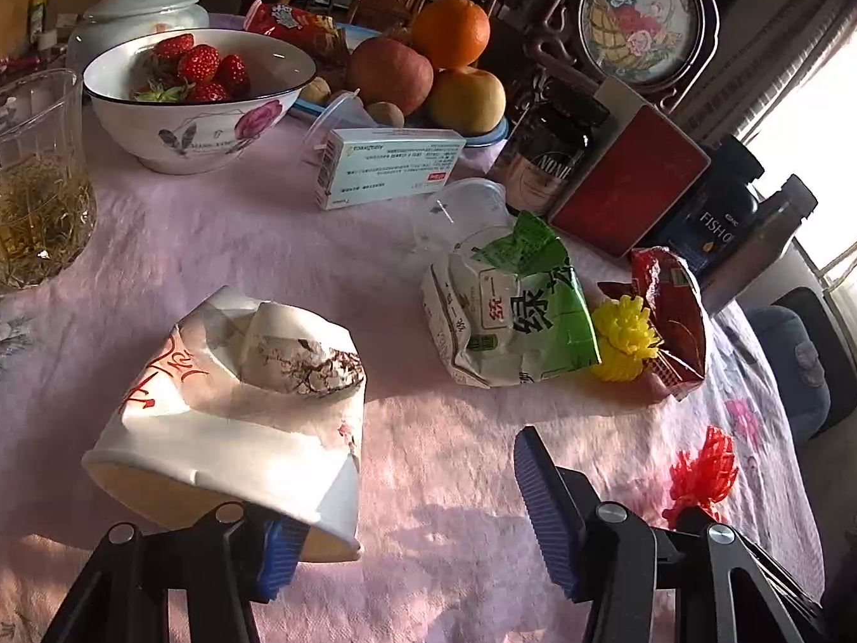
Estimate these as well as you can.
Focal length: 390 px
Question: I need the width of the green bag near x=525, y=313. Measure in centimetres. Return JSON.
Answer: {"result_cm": 7}

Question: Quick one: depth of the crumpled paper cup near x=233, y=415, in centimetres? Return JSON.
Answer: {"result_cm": 9}

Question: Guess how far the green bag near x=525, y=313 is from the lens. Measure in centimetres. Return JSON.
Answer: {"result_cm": 16}

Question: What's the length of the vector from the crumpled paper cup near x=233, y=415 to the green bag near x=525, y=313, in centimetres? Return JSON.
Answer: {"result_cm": 12}

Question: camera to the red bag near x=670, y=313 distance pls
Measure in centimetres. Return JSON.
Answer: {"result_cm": 24}

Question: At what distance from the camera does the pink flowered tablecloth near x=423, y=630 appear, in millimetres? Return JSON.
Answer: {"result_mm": 116}

